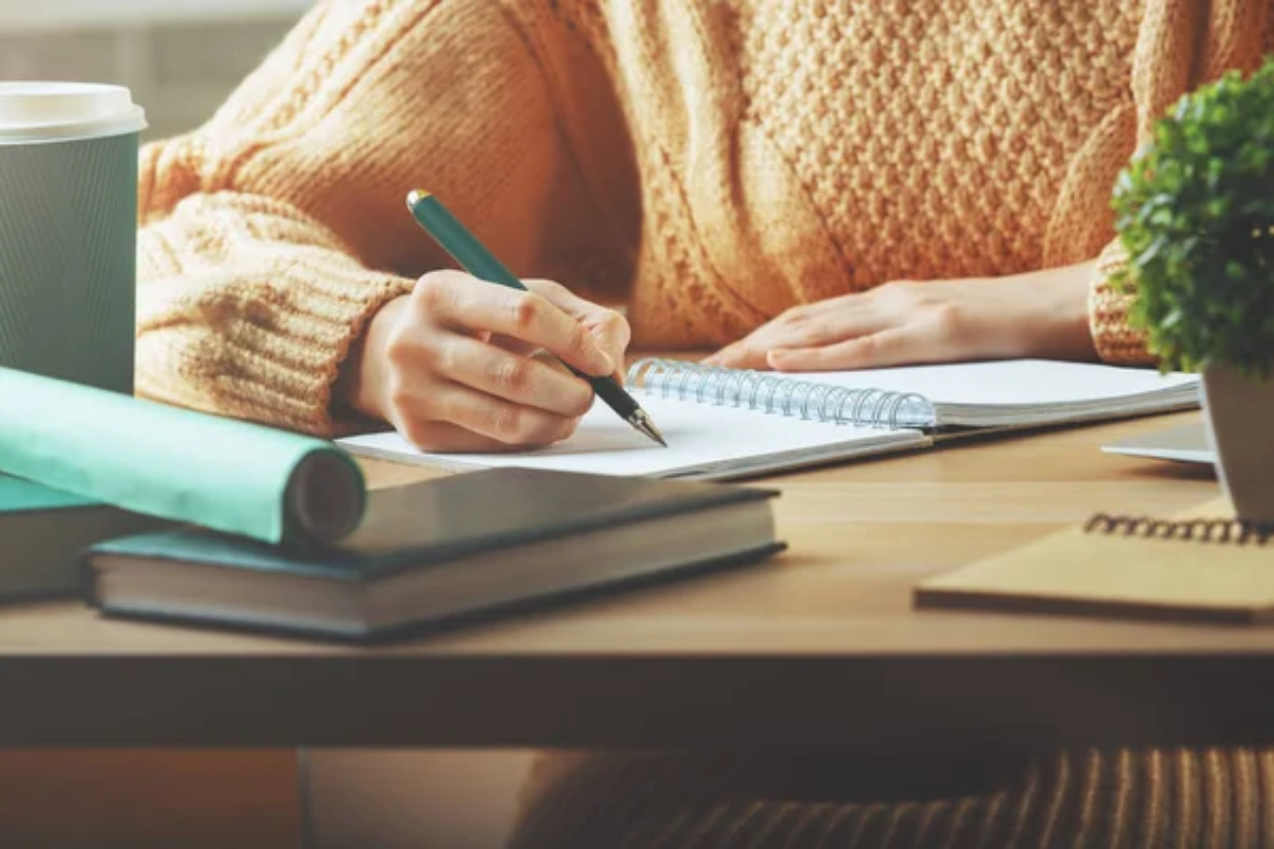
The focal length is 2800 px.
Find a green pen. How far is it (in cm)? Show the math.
Position in the image: (504, 276)
Edges: (410, 192), (665, 446)
Apparent size = √((665 − 410)² + (446 − 192)²) = 360 px
Physical size ≈ 13.9 cm
Distance = focal length × physical size / apparent size = 2800 × 13.9 / 360 = 108.1 cm
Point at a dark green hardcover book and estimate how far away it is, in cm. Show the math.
Position in the image: (442, 557)
Edges: (92, 595), (767, 518)
Apparent size = √((767 − 92)² + (595 − 518)²) = 679 px
Physical size ≈ 19.6 cm
Distance = focal length × physical size / apparent size = 2800 × 19.6 / 679 = 80.8 cm
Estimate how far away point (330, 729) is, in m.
0.775
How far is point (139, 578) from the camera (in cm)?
81.0
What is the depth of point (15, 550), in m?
0.831
